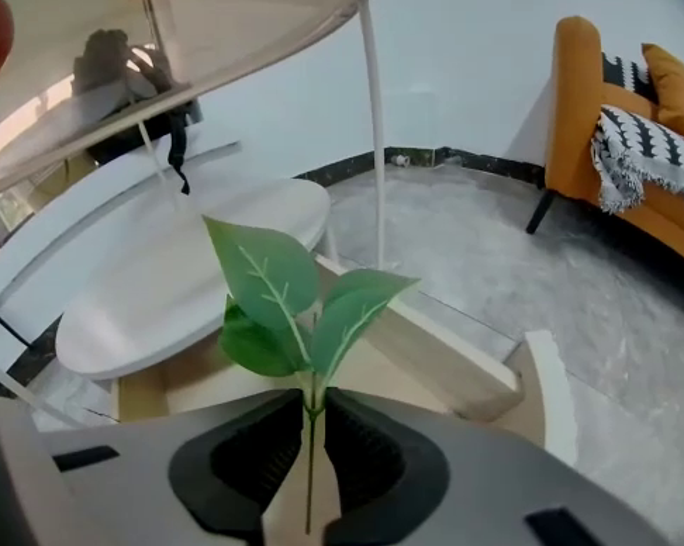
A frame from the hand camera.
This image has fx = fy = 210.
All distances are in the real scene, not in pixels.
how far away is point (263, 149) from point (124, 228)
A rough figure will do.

Somewhere around 55 centimeters.

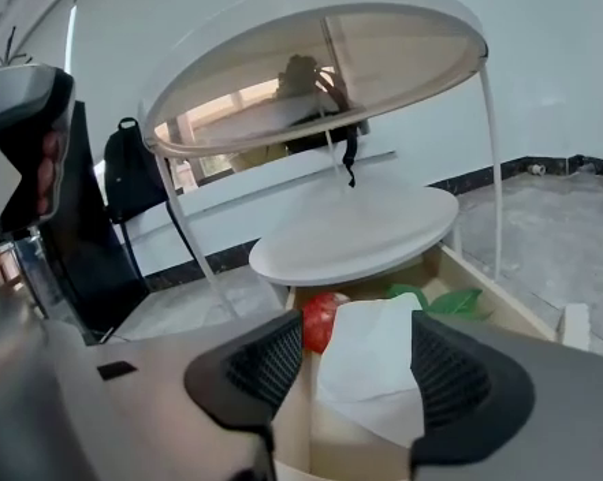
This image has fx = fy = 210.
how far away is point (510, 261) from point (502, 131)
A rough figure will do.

Somewhere around 90 centimeters.

